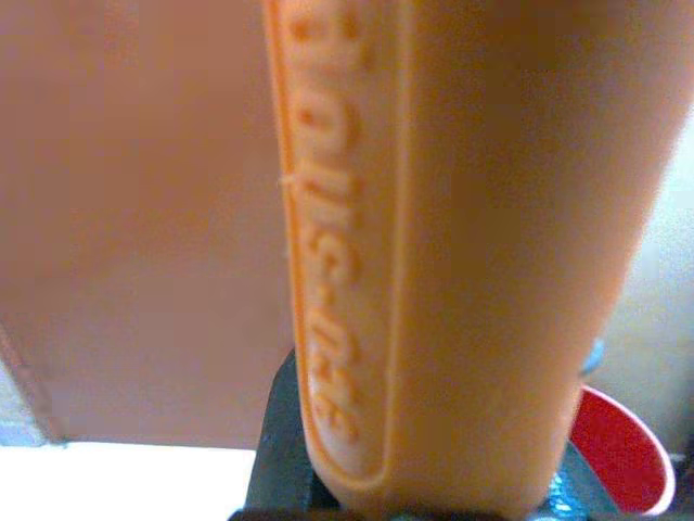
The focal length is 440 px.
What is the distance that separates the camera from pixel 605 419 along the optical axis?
29.33 inches

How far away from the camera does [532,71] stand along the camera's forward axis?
0.04m

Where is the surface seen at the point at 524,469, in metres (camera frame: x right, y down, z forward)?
(0.024, 0.029, 0.062)

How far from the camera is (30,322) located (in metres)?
0.82

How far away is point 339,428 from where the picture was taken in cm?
6.8

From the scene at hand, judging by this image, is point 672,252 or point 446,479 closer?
point 446,479

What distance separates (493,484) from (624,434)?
2.687ft

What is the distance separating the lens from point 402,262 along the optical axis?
0.05m

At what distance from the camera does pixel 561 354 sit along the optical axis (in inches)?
2.16

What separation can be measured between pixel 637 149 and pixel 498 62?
0.057ft

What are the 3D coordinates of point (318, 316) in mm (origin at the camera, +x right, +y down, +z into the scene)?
(-5, 8, 64)

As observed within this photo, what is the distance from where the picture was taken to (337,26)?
4.5 cm

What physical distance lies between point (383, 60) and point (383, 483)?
59mm

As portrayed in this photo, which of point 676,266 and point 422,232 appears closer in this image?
point 422,232

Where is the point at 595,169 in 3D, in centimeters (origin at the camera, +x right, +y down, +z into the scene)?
(2.5, -0.9, 4.5)

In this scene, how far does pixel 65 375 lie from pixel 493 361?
104.9 centimetres

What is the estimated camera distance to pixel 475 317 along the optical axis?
52 mm

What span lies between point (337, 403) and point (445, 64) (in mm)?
49

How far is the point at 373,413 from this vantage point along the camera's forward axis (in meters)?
0.06
